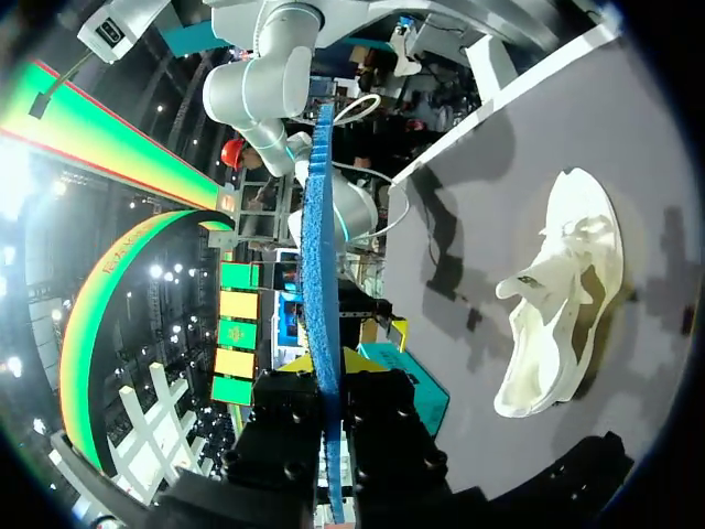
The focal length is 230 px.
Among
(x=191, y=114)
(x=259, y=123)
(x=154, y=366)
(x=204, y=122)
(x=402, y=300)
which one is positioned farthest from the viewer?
(x=204, y=122)

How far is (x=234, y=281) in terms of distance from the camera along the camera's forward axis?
21.433 ft

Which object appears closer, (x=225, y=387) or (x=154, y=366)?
(x=154, y=366)

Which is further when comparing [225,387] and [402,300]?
[225,387]

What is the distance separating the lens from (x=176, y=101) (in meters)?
3.533

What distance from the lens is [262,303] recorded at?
6817mm

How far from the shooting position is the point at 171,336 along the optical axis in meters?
4.645

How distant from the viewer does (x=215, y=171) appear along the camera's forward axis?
562.0 cm

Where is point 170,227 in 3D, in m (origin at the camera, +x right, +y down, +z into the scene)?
(-3.899, -0.784, 4.162)

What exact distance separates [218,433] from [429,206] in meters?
8.856

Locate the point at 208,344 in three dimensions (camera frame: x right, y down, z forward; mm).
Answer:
(-4261, 2601, 6184)

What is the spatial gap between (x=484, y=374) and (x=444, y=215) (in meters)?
0.388

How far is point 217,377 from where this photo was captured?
6.125m

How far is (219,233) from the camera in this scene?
6704 mm

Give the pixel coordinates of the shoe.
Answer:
[562, 310]

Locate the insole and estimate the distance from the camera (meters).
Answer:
(317,277), 0.074 meters

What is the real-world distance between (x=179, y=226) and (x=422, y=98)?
5.414m

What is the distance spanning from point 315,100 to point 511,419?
10.013ft

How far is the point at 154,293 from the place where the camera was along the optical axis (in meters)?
4.093
